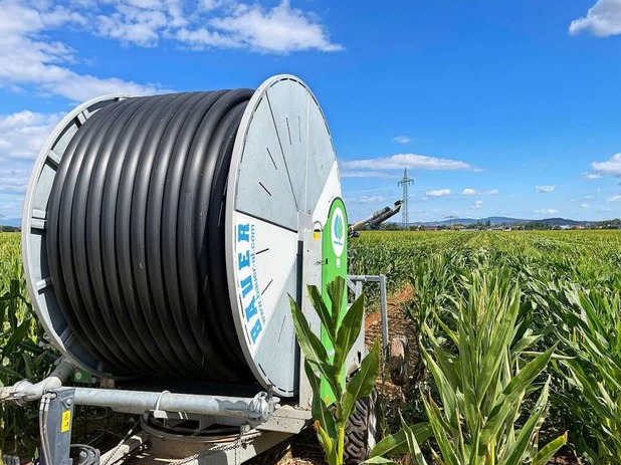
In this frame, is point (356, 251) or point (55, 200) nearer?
point (55, 200)

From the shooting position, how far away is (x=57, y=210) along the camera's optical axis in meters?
2.80

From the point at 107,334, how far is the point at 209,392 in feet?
2.18

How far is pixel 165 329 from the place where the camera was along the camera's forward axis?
8.91 feet

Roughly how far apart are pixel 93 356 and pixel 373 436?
1.90m

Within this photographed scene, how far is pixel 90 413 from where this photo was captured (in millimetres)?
4424

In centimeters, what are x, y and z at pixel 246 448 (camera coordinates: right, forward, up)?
(-33, 267, -112)

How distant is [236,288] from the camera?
7.87 ft

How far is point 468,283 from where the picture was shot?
4722mm

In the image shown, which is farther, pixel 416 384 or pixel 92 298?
pixel 416 384

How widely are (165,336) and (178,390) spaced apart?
0.50 metres

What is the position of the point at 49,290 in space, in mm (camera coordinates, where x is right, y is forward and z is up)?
(-1455, 2875, -325)

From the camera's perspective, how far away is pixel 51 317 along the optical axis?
9.33 ft

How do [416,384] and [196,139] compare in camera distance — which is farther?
[416,384]

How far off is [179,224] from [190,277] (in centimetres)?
28

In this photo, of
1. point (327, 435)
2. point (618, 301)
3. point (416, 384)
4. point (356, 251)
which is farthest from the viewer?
point (356, 251)

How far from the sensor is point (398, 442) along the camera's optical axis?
2.06 metres

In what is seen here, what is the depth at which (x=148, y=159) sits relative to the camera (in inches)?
109

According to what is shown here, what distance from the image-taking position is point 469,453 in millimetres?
2077

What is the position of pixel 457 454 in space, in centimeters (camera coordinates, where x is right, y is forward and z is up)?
(62, 216, -94)

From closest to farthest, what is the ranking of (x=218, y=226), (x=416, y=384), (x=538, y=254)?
(x=218, y=226)
(x=416, y=384)
(x=538, y=254)

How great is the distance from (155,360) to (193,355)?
27 centimetres

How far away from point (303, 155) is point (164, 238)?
3.90 ft
